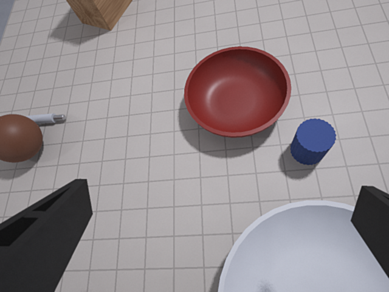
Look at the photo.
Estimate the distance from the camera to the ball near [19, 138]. 8.5 in
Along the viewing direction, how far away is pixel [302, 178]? 7.7 in
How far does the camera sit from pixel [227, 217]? 7.7 in
